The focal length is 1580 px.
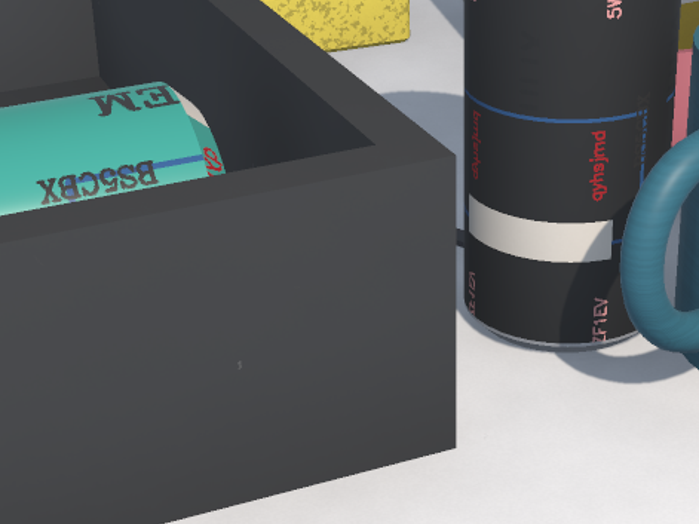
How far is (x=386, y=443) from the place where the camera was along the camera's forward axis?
1.196 feet

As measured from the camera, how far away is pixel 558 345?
1.334ft

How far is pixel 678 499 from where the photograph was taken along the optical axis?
13.86 inches

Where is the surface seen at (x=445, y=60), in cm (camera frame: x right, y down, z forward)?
(3.8, -7.9, 61.9)

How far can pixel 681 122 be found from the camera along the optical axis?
53.0cm

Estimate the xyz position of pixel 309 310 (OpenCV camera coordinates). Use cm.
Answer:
(-0.9, 1.1, 34.1)

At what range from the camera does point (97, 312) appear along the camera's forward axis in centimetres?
32.2

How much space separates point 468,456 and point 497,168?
0.240 feet

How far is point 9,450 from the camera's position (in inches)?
12.87

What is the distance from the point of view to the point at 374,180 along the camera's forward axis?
33.4 cm

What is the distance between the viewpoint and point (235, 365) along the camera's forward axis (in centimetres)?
34.0

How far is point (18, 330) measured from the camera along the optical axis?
0.316m

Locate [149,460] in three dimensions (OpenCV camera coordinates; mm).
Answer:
(-43, 43, 341)

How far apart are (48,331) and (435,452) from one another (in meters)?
0.101
